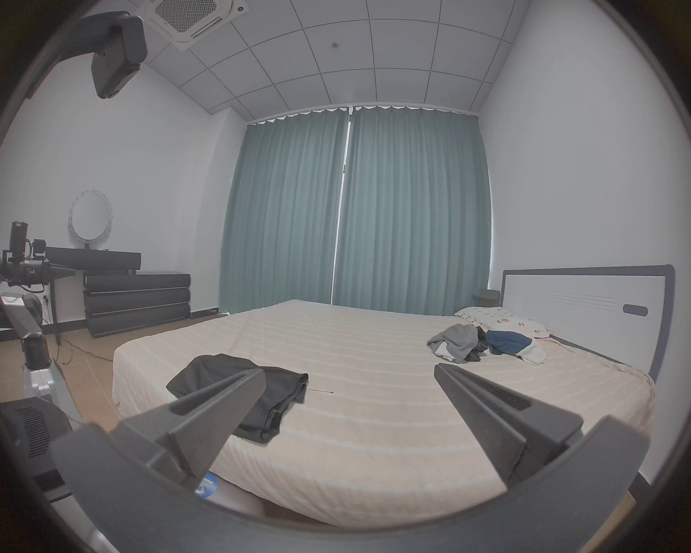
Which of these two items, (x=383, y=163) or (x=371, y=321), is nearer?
(x=371, y=321)

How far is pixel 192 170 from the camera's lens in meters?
1.85

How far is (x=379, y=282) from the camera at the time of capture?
6.269 feet

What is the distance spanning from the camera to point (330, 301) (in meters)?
2.00

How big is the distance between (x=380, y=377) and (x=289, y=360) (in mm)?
303

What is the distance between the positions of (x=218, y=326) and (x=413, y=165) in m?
2.26

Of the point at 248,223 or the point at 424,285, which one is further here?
the point at 248,223

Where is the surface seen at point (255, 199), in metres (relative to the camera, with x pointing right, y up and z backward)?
(-1.167, 1.001, -2.179)

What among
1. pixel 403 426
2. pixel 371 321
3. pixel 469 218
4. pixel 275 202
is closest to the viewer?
pixel 403 426

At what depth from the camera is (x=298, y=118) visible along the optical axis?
207.2cm

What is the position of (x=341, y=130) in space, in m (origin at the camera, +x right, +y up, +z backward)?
(-0.052, 1.826, -1.954)

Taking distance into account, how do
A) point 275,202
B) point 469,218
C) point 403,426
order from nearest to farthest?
point 403,426, point 469,218, point 275,202

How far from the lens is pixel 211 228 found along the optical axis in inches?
80.79

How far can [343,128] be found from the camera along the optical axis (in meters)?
1.95

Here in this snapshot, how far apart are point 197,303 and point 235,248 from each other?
0.86 meters

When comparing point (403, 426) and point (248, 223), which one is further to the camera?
point (248, 223)

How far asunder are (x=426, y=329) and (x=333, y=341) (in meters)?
0.64

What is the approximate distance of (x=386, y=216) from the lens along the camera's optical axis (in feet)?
6.17

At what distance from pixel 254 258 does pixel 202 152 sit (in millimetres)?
1708

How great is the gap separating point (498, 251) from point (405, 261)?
99.2 cm

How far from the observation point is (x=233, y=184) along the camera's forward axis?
2.24m

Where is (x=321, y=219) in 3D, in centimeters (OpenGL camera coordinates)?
(-25.7, 63.5, -201.3)

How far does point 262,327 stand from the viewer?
857mm
